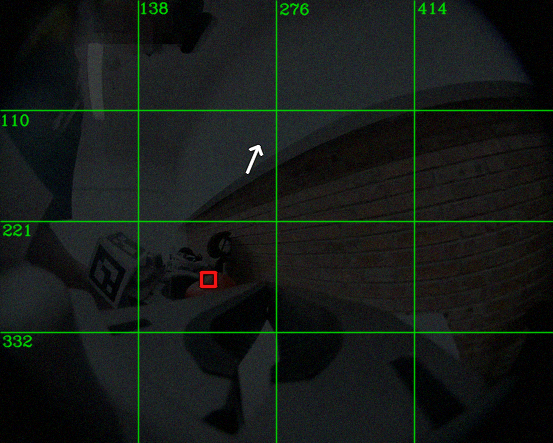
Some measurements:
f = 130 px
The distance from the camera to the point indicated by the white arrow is 53.6 cm.
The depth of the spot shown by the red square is 16.3 cm.
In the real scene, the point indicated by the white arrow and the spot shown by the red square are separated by 55.4 cm, point to point.
